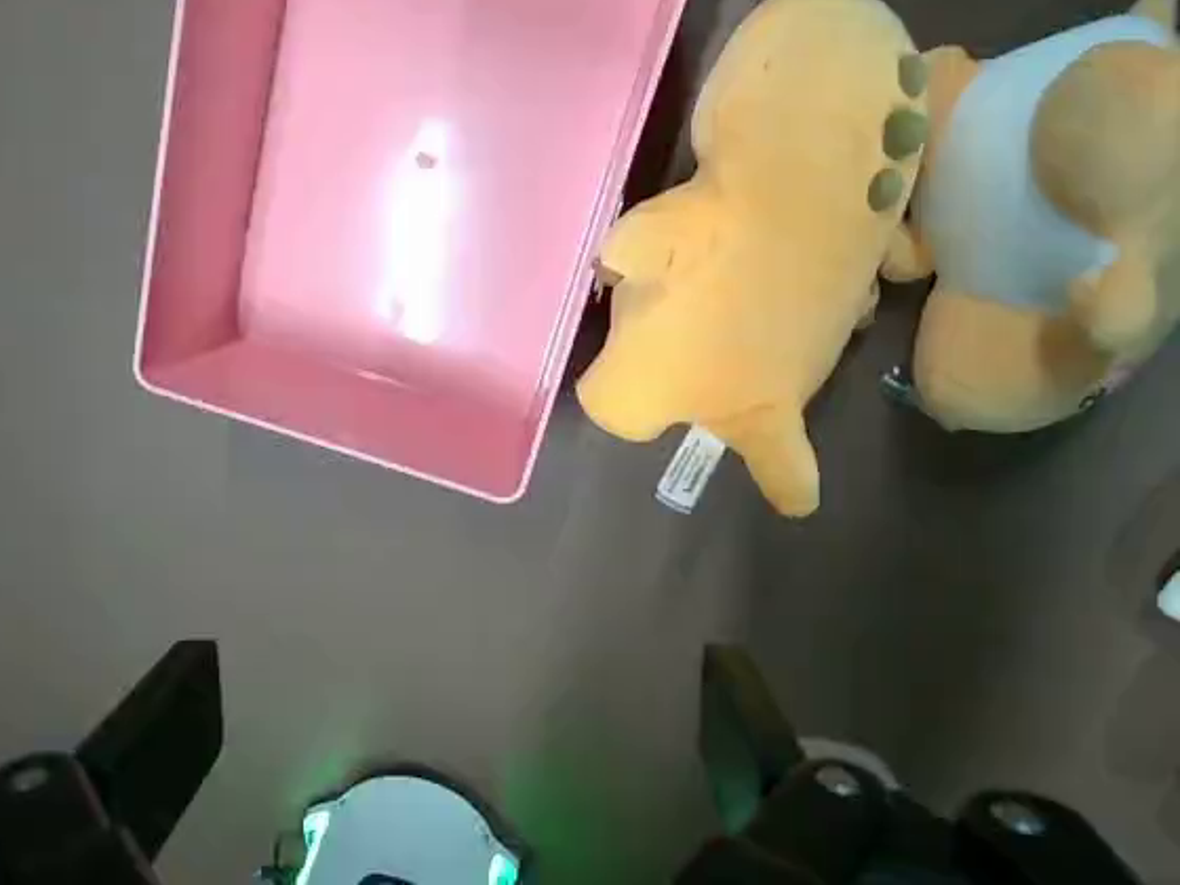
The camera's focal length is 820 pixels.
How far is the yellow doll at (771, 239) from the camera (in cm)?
39.8
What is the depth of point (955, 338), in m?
0.441
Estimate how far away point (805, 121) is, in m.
0.377
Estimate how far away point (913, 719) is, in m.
0.597
